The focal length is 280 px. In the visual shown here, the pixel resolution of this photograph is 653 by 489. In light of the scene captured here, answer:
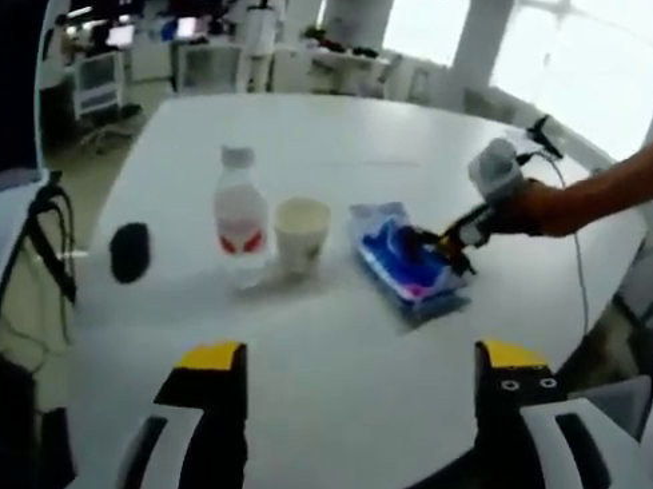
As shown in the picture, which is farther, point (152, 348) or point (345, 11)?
point (345, 11)

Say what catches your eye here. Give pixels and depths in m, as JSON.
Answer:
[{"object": "plastic bottle", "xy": [241, 223], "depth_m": 0.265}, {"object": "packet", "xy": [409, 263], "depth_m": 0.371}, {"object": "cup", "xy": [302, 234], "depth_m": 0.306}]

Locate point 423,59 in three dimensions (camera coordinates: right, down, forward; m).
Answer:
(1.308, -2.592, 3.187)

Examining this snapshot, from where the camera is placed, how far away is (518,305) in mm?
364

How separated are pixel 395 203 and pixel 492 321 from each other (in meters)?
0.253

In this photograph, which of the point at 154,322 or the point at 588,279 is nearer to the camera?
the point at 154,322

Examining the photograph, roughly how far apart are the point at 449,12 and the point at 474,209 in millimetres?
3871

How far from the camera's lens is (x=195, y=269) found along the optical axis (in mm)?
346

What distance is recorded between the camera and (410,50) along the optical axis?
3.369 metres

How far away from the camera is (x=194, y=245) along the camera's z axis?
376mm

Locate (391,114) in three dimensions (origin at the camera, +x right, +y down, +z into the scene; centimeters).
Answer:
(25.0, -51.3, 101.3)

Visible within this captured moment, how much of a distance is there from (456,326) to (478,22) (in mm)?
3594

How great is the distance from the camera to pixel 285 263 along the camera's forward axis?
34.9 cm

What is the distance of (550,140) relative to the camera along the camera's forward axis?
1.288 metres

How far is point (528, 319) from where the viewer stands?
343 millimetres

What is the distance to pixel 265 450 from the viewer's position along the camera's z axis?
205 millimetres

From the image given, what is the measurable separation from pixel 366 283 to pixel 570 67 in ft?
9.354

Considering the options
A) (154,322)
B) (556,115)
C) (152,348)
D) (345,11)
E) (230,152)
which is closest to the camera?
(230,152)
